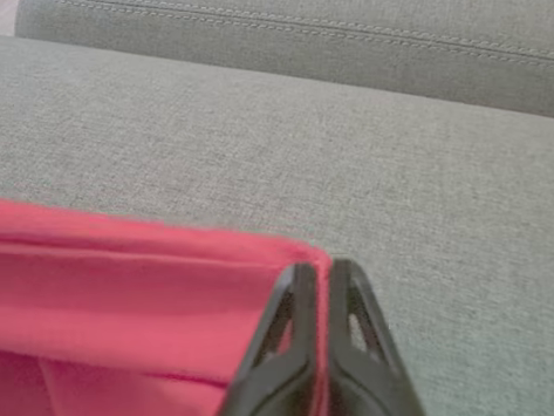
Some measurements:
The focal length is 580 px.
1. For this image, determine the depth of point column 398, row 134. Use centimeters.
25.2 centimeters
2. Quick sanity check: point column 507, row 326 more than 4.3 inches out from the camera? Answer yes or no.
yes
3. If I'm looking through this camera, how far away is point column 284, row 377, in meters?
0.078 meters
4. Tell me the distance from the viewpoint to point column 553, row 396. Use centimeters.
14.8 centimeters
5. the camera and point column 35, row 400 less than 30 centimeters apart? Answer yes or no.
yes
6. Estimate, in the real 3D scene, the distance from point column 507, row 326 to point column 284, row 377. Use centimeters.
11.1 centimeters
